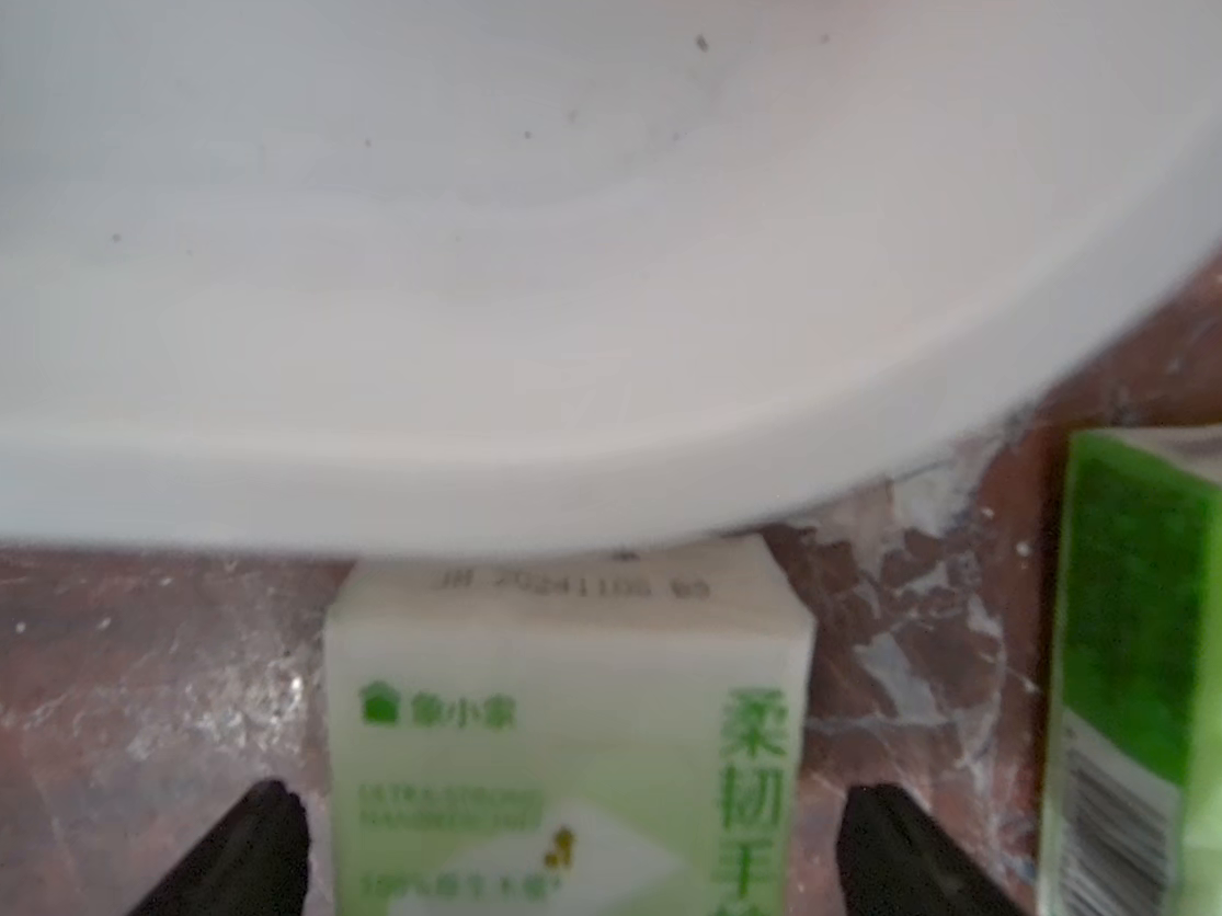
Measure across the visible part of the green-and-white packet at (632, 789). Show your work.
Physical span ~ 5.1 cm
Opposite edges: (331, 789), (796, 789)
Apparent span = 796 - 331 = 465 px
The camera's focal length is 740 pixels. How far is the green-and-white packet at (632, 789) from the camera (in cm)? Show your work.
Depth = focal length * physical span / apparent span = 740 * 5.1 / 465 = 8.1 cm
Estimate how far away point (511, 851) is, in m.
0.081
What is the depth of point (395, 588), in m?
0.082
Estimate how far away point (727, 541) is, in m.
0.099
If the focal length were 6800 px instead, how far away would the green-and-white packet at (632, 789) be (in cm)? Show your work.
Depth = focal length * physical span / apparent span = 6800 * 5.1 / 465 = 74.6 cm
